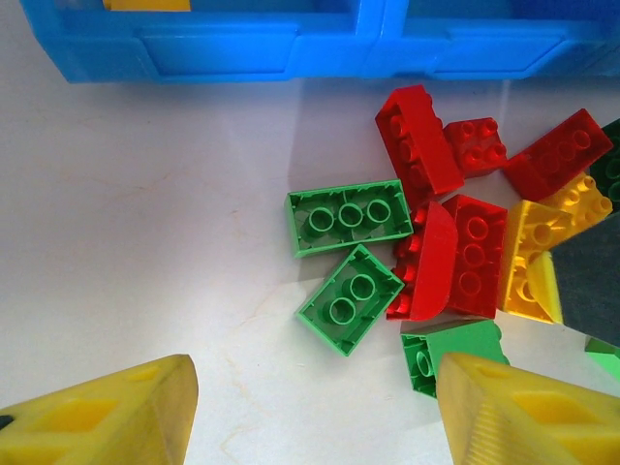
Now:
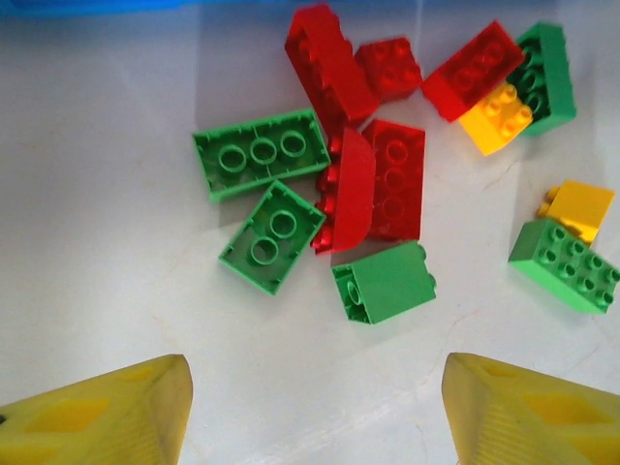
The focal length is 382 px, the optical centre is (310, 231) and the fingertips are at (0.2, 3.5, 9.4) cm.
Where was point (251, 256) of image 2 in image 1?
[329, 314]
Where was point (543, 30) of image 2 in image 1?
out of view
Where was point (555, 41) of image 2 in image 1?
out of view
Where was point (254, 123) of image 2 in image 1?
[344, 188]
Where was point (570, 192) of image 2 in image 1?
out of view
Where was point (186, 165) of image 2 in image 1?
[276, 220]
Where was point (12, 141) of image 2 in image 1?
[131, 184]
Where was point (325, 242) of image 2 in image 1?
[401, 310]
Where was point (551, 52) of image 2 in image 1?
out of view
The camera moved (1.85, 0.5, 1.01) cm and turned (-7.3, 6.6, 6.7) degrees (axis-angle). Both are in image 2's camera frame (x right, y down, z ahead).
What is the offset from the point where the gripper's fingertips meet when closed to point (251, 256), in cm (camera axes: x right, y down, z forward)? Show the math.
Same point in image 1: (329, 314)
Lens distortion: small
With the camera's turn undone = (329, 314) rotated by (7.3, -6.6, -6.7) degrees = (292, 264)
Shift in x = 292 - 251 = 41 px
Pixels from centre = 292 - 310 = -18 px
Depth = (focal length * move right - pixels from centre * move ahead) / shift = (382 * 1.85 - (-18) * 1.01) / 41 = (706.7 - (-18.18)) / 41 = 724.88 / 41 = 17.7 cm
Right of the camera = (x - centre x) * depth / focal length = (251 - 310) * 17.7 / 382 = -2.7 cm
Down from the camera = (y - centre y) * depth / focal length = (256 - 231) * 17.7 / 382 = 1.2 cm
From the fingertips = (right, down, depth) - fingertips = (-2.7, 1.2, 17.7) - (0.2, 3.5, 9.4) = (-2.9, -2.3, 8.3) cm
Between the fingers? no
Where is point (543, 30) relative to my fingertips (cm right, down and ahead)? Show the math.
Same point in image 1: out of view, so can't triangulate
Depth by eye: about 23.8 cm
Right of the camera: about 14.7 cm
Down from the camera: about -12.7 cm
From the fingertips = (right, down, depth) - fingertips = (14.7, -12.7, 23.8) - (0.2, 3.5, 9.4) = (14.5, -16.2, 14.4) cm
Between the fingers? no
